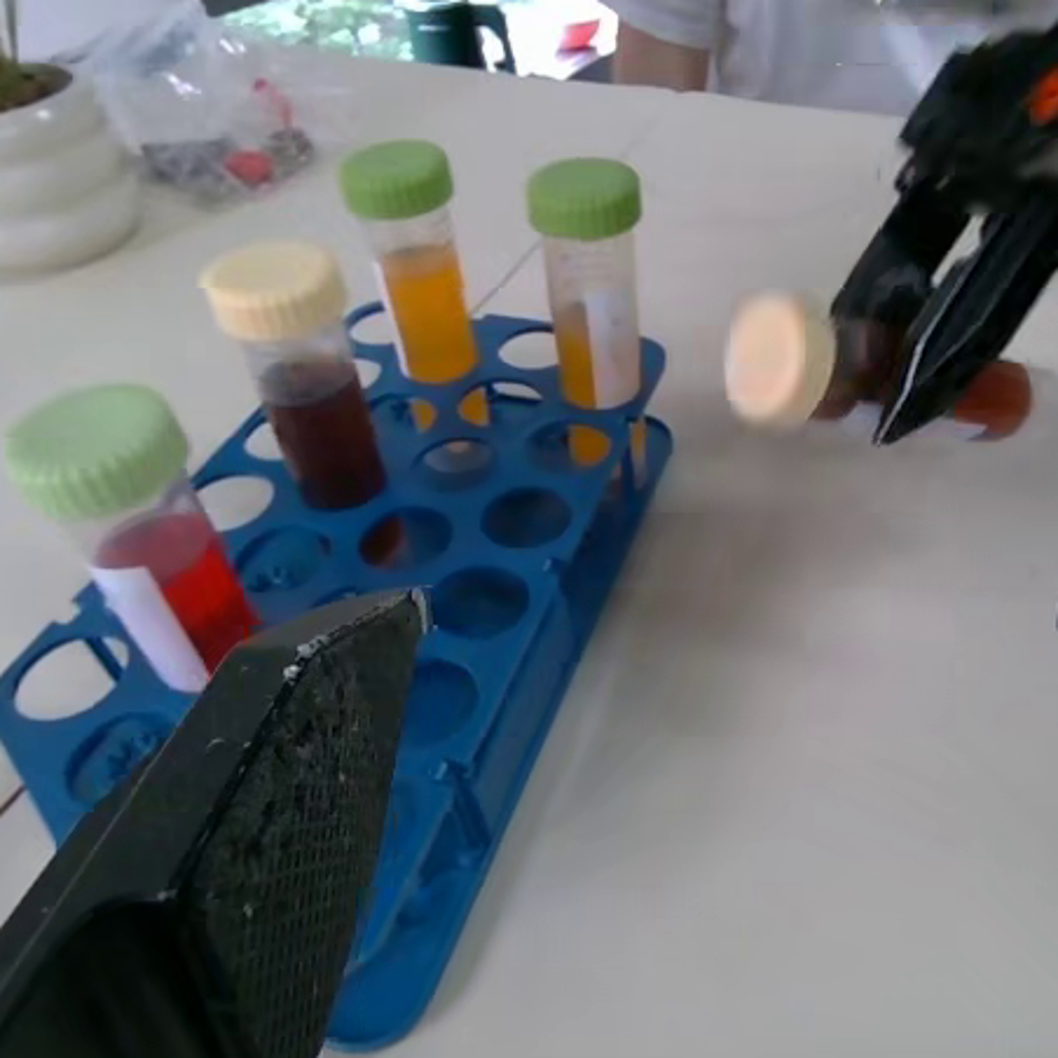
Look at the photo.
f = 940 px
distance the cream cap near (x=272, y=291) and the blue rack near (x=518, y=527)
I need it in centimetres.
9.6

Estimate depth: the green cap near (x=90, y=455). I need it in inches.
7.6

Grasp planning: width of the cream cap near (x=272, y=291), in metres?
0.034

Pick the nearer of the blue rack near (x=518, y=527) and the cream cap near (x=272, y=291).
cream cap

